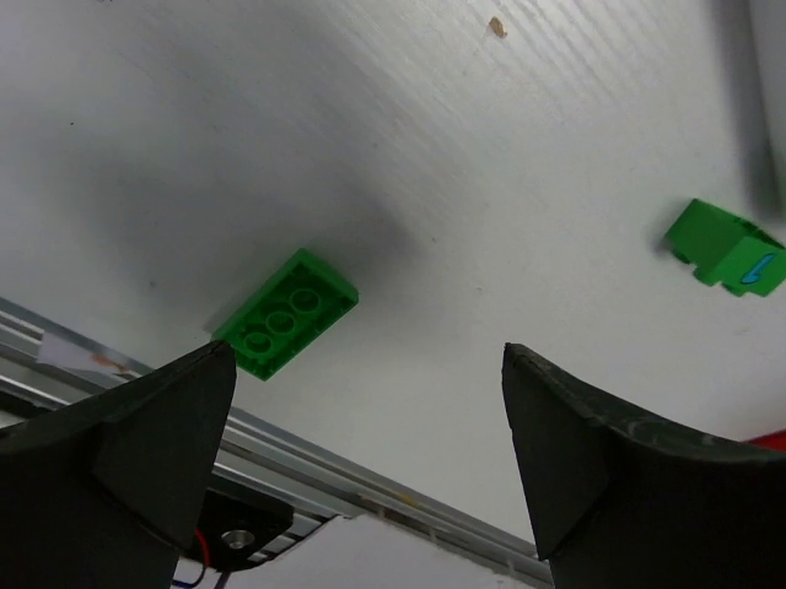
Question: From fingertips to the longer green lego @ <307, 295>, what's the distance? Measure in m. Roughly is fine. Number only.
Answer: 0.06

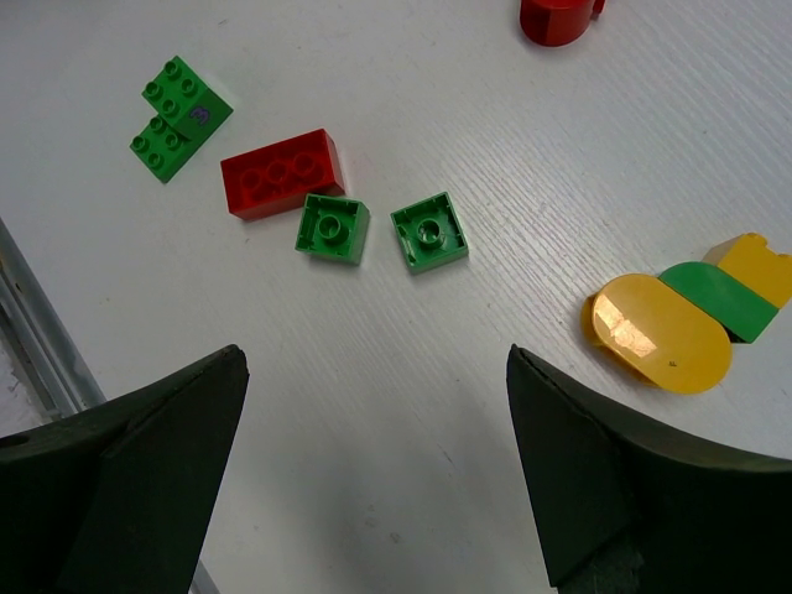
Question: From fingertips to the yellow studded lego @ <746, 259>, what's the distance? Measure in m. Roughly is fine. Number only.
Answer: 0.18

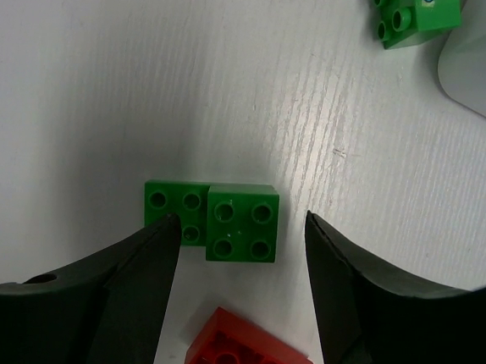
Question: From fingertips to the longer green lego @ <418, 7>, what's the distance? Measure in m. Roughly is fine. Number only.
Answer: 0.12

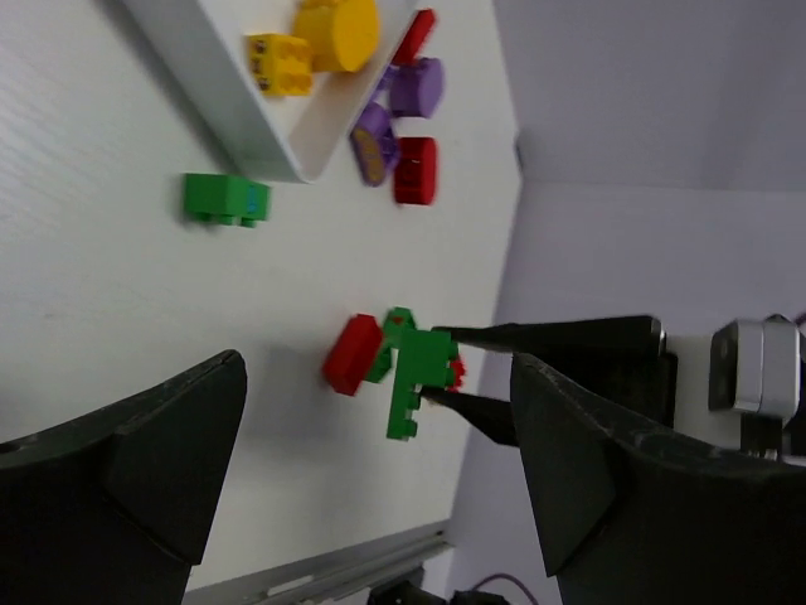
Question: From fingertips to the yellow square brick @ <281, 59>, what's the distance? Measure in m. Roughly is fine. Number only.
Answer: 0.21

